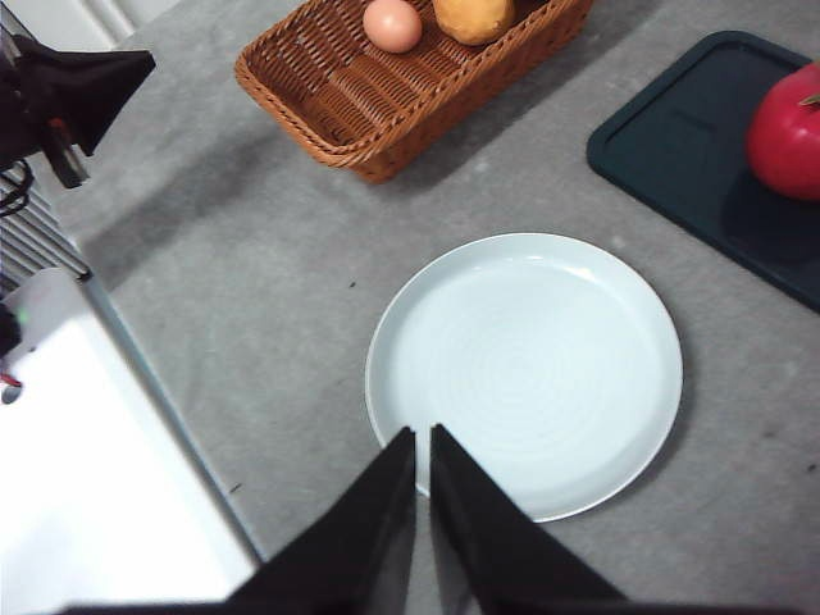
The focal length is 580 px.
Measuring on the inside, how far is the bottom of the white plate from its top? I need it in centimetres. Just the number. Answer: 1.4
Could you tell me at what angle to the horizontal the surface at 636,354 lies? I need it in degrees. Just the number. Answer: 11
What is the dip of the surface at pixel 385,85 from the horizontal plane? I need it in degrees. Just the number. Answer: 1
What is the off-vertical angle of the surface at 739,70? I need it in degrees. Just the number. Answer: 89
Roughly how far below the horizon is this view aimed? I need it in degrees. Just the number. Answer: 57
